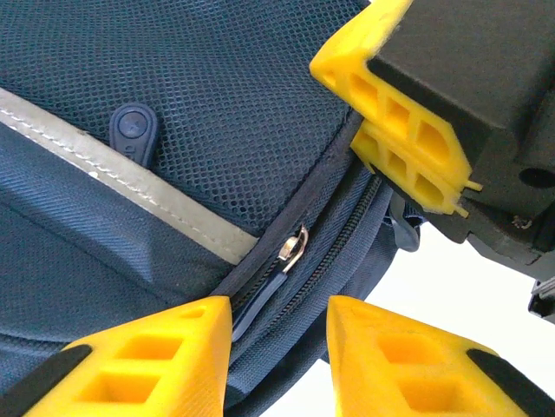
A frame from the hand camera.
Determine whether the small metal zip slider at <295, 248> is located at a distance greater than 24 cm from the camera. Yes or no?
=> No
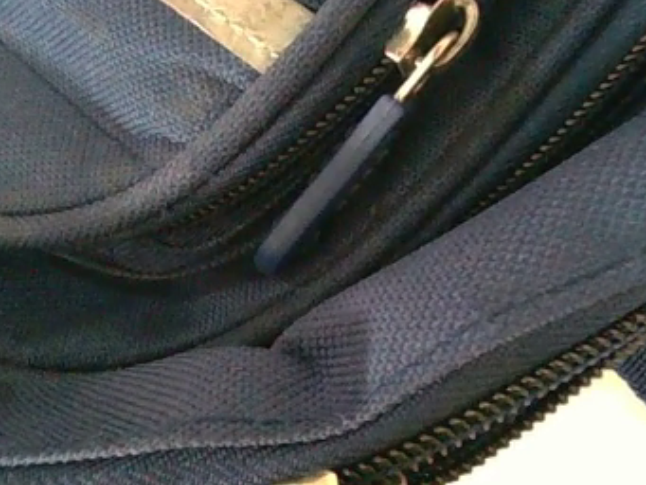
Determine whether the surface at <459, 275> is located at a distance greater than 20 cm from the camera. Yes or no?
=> No
